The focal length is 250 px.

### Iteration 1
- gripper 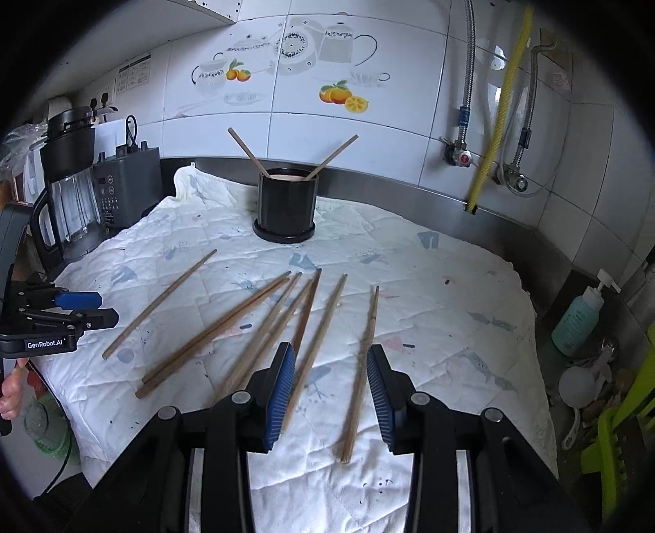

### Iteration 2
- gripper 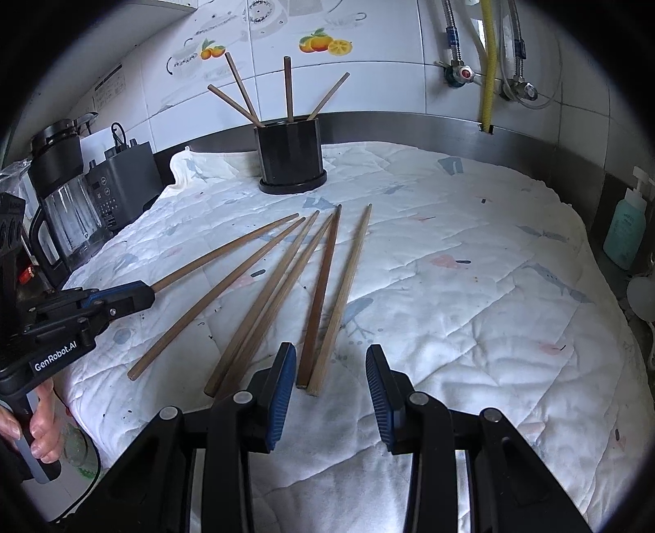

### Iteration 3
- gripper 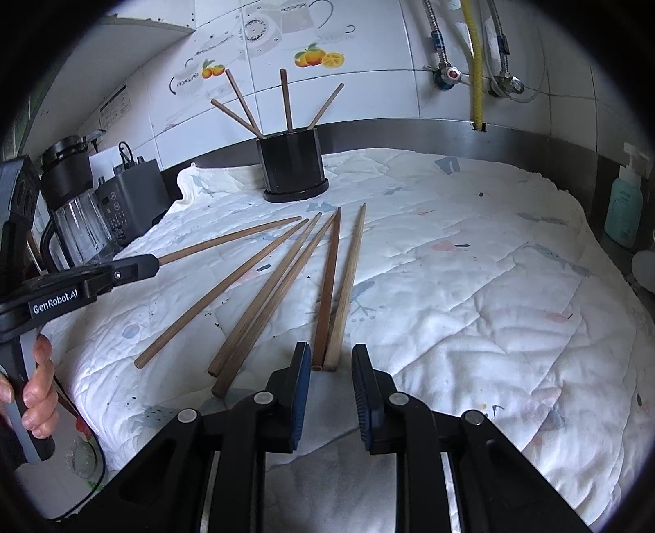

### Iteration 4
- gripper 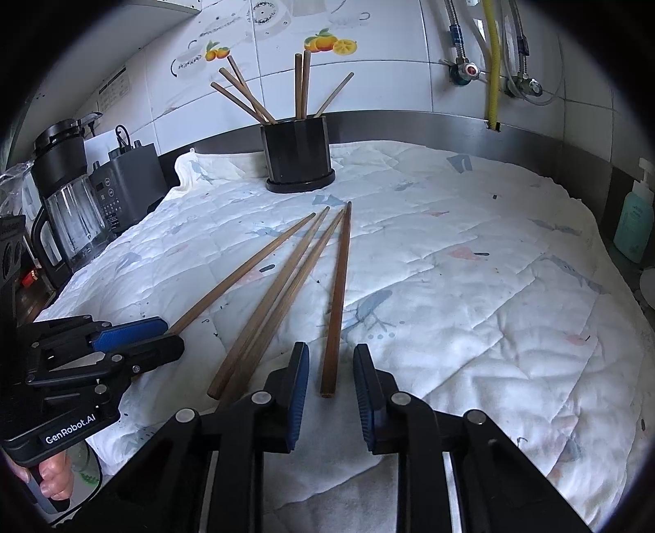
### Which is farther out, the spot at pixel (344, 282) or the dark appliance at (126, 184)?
The dark appliance at (126, 184) is the farther one.

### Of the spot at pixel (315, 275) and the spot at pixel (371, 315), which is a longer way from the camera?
The spot at pixel (315, 275) is farther.

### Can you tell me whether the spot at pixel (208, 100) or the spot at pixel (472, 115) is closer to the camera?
The spot at pixel (472, 115) is the nearer one.

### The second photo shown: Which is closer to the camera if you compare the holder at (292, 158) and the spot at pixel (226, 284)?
Closer: the spot at pixel (226, 284)

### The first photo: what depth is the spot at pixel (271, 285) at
About 322 mm from the camera.

